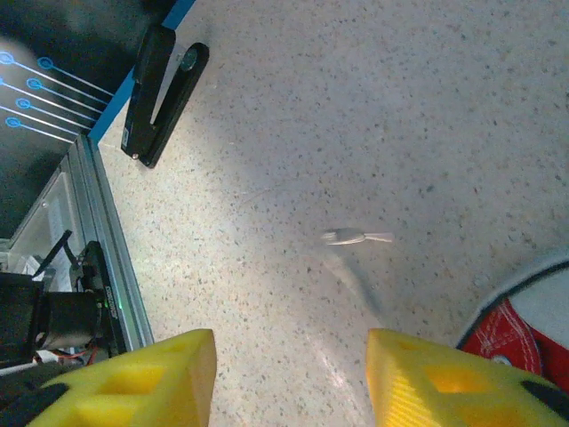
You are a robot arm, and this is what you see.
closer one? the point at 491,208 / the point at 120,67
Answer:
the point at 491,208
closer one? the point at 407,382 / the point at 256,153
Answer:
the point at 407,382
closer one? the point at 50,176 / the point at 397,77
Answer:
the point at 397,77
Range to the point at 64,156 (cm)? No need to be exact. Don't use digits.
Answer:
fifty-nine centimetres
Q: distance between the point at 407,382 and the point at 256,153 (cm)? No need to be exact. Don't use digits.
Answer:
twenty-eight centimetres
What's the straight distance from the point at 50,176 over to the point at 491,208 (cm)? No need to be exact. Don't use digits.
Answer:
sixty-seven centimetres
